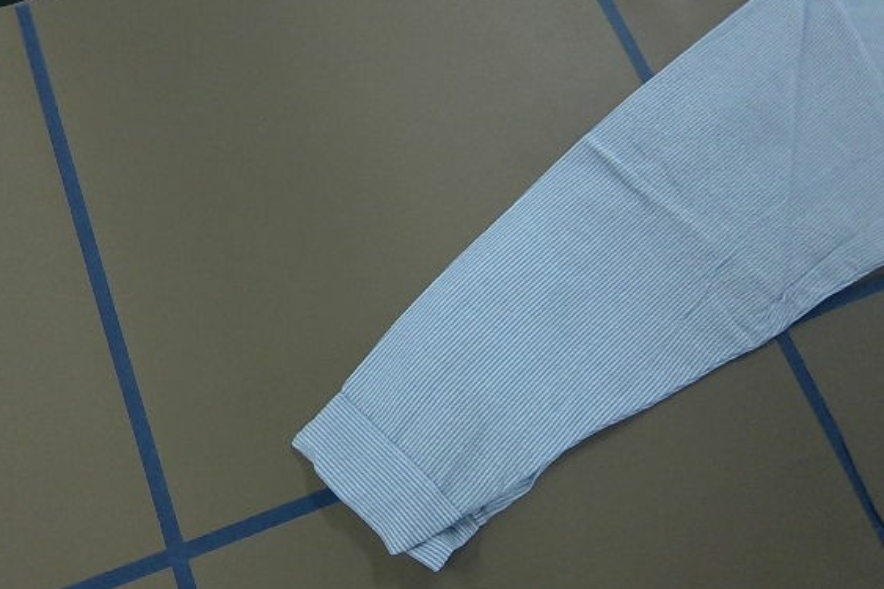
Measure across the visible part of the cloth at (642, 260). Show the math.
Actual span ≈ 16.9 cm
Endpoints: (561, 159), (723, 362)
Span in the image = sqrt((723 - 561)^2 + (362 - 159)^2) = 260 px
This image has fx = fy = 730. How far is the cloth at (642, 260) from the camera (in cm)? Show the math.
Distance = focal length * actual span / span in the image = 730 * 16.9 / 260 = 47.4 cm
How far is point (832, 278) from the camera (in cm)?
48.2
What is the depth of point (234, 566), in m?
0.426
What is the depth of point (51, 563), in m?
0.423
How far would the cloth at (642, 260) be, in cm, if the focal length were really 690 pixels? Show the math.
Distance = focal length * actual span / span in the image = 690 * 16.9 / 260 = 44.8 cm
